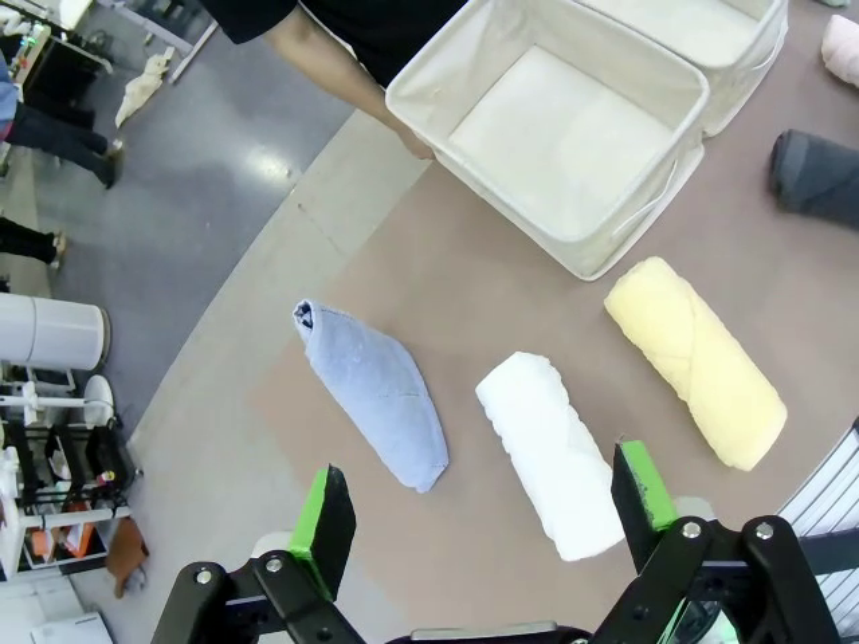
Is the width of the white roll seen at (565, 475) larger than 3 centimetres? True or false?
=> true
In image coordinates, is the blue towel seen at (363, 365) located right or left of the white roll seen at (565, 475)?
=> left
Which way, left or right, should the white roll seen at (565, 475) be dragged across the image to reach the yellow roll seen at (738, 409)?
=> right
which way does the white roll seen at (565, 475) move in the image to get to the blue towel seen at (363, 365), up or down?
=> up
